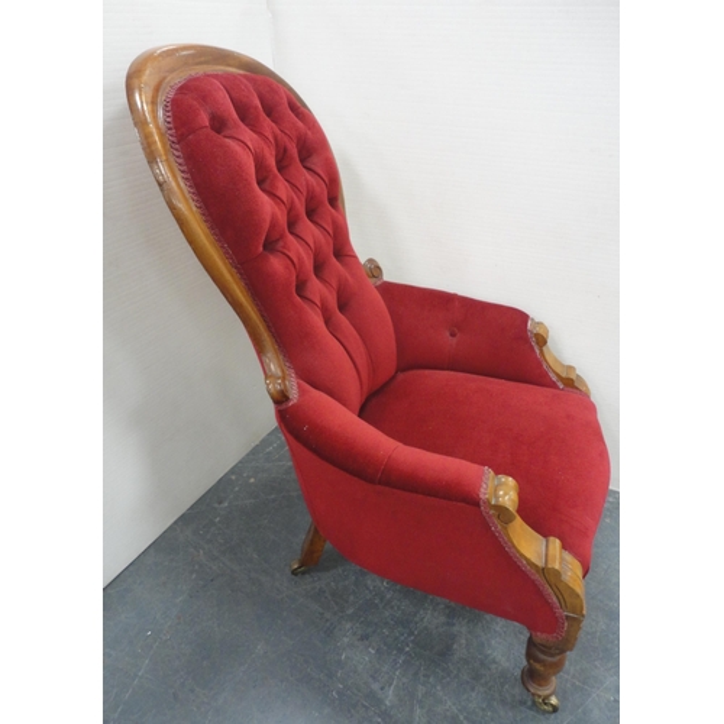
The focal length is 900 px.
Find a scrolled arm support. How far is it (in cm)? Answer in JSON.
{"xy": [552, 577], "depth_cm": 131.9}
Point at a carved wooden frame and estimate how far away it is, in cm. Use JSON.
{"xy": [271, 358], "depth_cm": 145.8}
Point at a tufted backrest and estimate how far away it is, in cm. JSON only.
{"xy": [283, 226], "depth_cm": 147.2}
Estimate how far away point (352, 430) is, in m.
1.38
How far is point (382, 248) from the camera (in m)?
1.95
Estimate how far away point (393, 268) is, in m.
1.96
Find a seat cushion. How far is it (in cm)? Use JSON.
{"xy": [508, 442], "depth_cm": 150.8}
